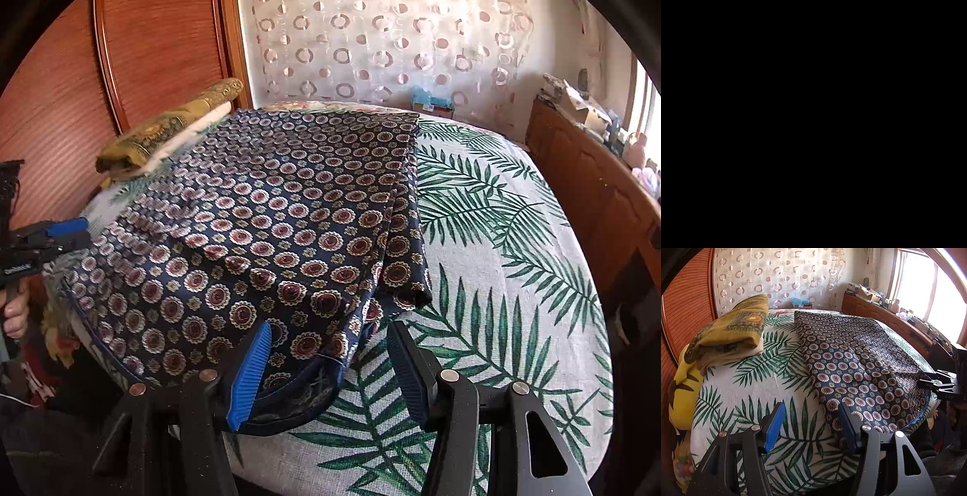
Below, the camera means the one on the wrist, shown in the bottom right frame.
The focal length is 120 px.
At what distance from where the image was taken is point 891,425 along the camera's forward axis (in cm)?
12.3

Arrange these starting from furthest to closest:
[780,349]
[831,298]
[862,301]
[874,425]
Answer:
[831,298] > [862,301] > [780,349] > [874,425]

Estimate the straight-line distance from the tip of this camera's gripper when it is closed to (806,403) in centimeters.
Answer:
2.5

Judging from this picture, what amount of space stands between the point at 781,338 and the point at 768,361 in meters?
0.09

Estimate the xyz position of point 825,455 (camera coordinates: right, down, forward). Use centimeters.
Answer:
(1.6, 8.8, 10.9)

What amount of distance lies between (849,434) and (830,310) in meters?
2.42

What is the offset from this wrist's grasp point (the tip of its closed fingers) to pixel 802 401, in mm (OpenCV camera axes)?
(-11, -1, 27)

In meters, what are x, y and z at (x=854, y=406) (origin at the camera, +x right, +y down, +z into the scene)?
(0.054, 0.037, 0.138)

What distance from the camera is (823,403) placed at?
0.14m

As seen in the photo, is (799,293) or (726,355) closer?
(726,355)

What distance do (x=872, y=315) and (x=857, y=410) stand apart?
1.86 meters

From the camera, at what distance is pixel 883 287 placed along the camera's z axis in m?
1.32

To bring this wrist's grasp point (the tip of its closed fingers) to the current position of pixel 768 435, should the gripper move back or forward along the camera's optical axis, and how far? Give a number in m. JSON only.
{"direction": "back", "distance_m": 0.060}

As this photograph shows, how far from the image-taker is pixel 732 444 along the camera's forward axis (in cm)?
5.8

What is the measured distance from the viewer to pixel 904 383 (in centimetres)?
16.1

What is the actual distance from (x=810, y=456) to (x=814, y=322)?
0.953 ft

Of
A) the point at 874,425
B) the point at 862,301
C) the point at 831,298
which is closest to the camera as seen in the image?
the point at 874,425

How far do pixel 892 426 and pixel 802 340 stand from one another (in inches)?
8.79

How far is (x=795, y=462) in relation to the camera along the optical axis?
3.98 inches

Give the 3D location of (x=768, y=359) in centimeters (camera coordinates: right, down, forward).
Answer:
(-7.9, -3.3, 20.9)

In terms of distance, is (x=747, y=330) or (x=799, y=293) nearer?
(x=747, y=330)

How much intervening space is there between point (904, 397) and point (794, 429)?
166 mm

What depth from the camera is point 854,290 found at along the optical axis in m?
1.60

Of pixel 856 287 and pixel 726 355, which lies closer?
pixel 726 355

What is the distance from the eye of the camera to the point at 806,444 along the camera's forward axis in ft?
0.39

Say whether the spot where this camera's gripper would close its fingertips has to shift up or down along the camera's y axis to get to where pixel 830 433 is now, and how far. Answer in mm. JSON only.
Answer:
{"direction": "down", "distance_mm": 33}

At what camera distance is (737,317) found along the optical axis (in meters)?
0.20
